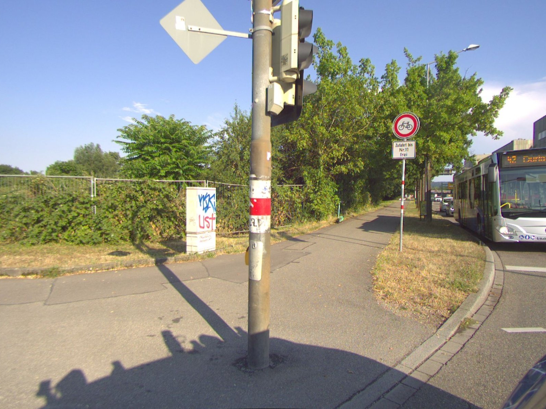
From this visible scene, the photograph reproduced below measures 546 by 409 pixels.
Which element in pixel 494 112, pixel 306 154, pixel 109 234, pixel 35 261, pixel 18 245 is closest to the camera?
pixel 35 261

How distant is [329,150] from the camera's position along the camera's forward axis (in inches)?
630

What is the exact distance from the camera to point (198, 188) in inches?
459

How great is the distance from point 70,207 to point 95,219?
3.81ft

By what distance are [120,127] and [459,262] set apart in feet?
35.2

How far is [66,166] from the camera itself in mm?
56315

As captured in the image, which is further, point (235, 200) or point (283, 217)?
point (283, 217)

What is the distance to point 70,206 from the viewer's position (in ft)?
34.3

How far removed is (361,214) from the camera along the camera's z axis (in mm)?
25157

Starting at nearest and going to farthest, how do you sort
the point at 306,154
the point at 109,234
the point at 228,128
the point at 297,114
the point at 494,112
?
the point at 297,114 → the point at 109,234 → the point at 228,128 → the point at 494,112 → the point at 306,154

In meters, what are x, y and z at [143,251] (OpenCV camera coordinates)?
(-3.03, 1.05, 7.92)

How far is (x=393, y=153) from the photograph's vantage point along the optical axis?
8991 mm

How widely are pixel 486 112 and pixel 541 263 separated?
11.4 metres

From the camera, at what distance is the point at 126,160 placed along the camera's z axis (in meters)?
12.9

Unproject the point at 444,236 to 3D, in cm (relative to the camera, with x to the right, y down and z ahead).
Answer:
(599, 106, 1194)

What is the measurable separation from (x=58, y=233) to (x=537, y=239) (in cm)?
1359

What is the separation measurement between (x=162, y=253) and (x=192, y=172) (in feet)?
21.6

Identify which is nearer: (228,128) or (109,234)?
(109,234)

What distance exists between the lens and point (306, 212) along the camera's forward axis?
52.8 feet

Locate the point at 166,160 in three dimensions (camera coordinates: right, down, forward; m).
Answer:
(-3.66, -1.47, 11.53)

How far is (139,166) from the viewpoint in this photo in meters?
11.9

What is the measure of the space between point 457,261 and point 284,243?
14.9 feet

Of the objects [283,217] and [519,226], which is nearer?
[519,226]
